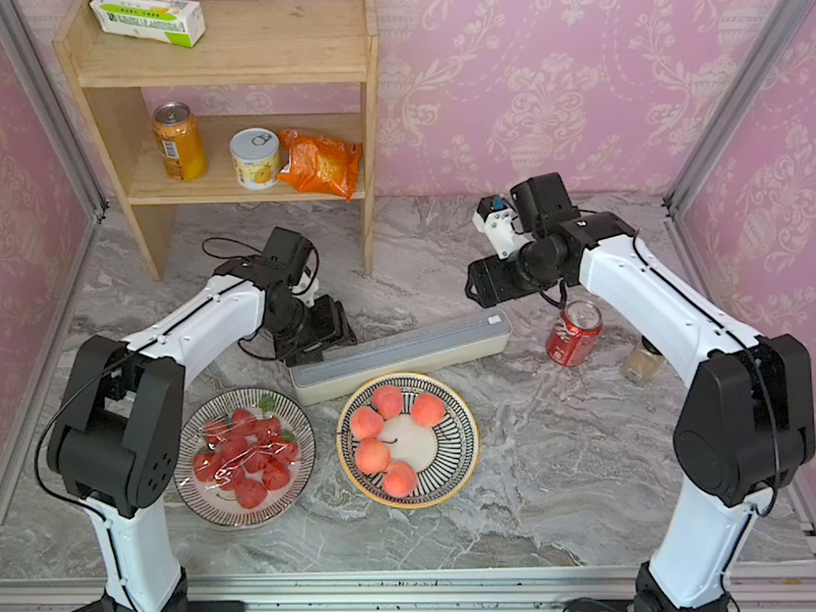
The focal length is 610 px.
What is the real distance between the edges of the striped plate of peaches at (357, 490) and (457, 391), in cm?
21.0
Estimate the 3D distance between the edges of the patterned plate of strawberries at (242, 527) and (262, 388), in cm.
19.6
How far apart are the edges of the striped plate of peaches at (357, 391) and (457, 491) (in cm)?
20.2
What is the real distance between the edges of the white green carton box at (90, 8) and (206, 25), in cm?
15.7
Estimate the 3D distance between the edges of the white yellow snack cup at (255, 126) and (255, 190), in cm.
10.1
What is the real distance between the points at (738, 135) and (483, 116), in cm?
45.9
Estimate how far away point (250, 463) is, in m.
0.855
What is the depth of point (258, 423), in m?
0.894
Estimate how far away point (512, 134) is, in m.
1.139
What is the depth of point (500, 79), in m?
1.049
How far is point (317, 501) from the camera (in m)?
0.861
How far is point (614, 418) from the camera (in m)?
0.940
